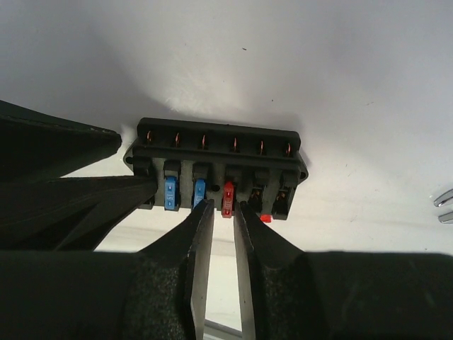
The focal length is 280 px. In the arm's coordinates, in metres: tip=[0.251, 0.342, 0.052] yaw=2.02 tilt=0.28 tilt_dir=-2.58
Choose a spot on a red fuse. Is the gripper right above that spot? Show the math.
Red fuse: at (228, 189)
Where the gripper would land: (219, 191)
Gap right in the picture: about 0.005 m
Gap up in the picture: about 0.004 m
Picture right, in the arm's axes = (cos(yaw), sin(yaw)) = (cos(2.02), sin(2.02)) = (-0.434, 0.901)
Picture up, in the arm's axes = (-sin(yaw), cos(yaw)) = (-0.901, -0.434)
Move = gap right * picture right + gap up * picture up = 0.005 * (-0.434, 0.901) + 0.004 * (-0.901, -0.434) = (-0.006, 0.003) m
New position = tip + move = (0.251, 0.342) + (-0.006, 0.003) = (0.245, 0.345) m
Distance to move = sqrt((-0.006)^2 + 0.003^2) = 0.007 m
Lined up (within 0.02 m)? 0.007 < 0.02, so yes
